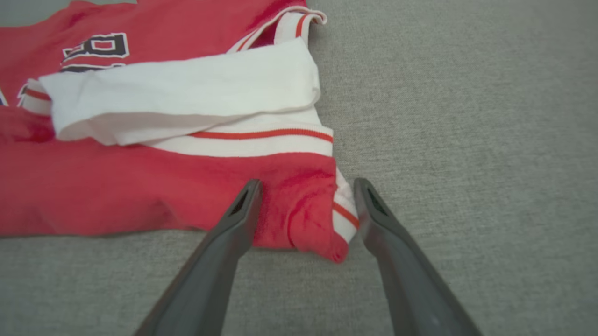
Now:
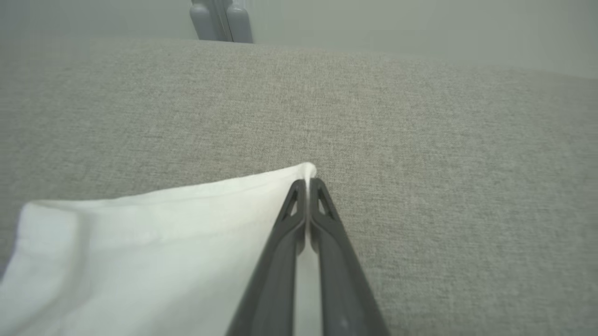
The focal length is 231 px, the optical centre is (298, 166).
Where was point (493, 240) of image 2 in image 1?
out of view
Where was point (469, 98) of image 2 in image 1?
out of view
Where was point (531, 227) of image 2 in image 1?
out of view
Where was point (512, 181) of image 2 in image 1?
out of view
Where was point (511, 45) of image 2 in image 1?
out of view
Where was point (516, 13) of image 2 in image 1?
out of view
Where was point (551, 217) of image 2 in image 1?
out of view
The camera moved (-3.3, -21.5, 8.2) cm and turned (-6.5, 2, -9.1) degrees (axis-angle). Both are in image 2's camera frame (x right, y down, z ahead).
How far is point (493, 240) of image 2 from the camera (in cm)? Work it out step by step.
Same point in image 1: out of view, so can't triangulate
Estimated depth ≈ 11.2 cm
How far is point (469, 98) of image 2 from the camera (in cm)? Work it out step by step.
Same point in image 1: out of view, so can't triangulate
Estimated depth ≈ 15.9 cm
